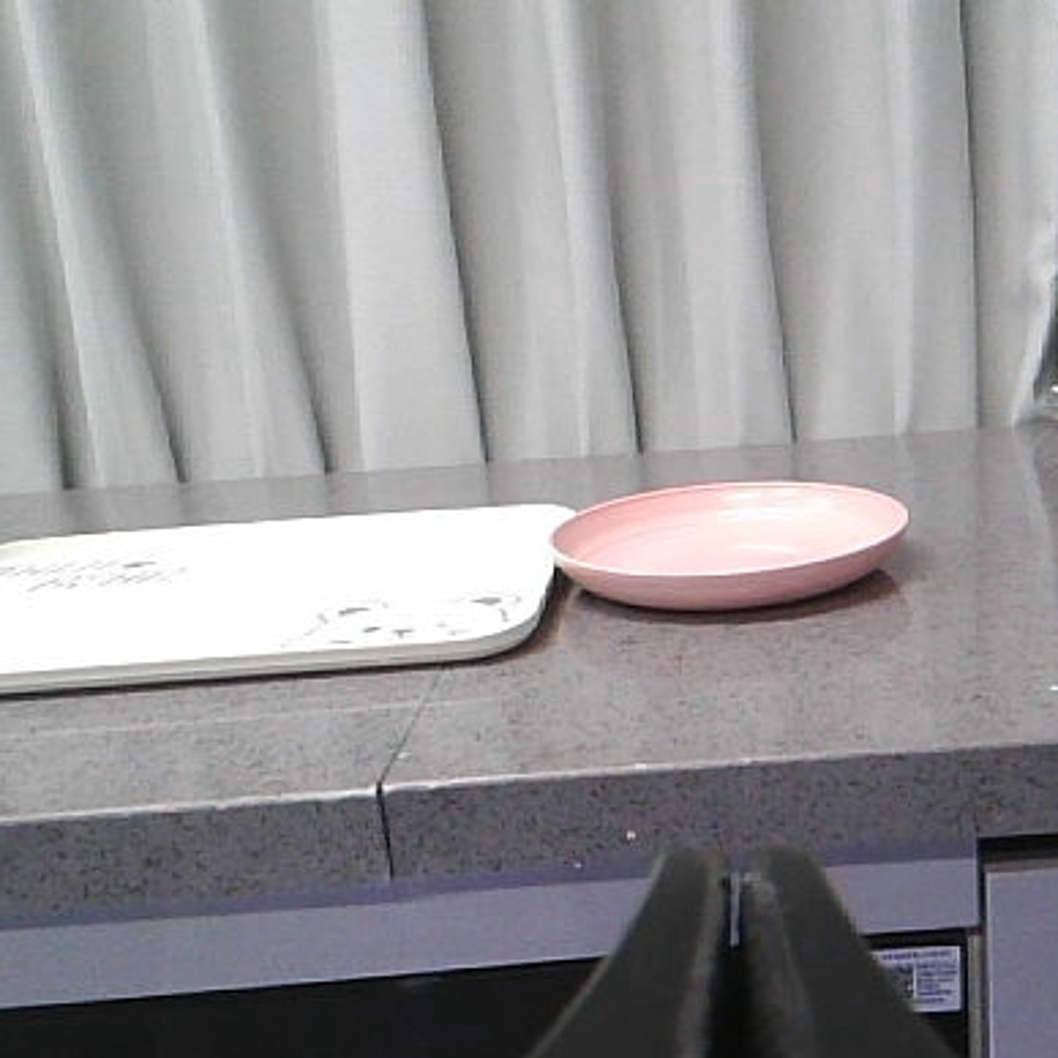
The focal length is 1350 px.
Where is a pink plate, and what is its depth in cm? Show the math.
Pixel: (718, 543)
Edge pixels: (554, 546), (893, 546)
Apparent size = 893 - 554 = 339 px
Actual size ~ 18.9 cm
Depth = focal length * actual size / apparent size = 1350 * 18.9 / 339 = 75.3 cm
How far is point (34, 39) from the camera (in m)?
0.993
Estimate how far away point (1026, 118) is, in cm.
105.2
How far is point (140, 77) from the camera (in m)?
1.035
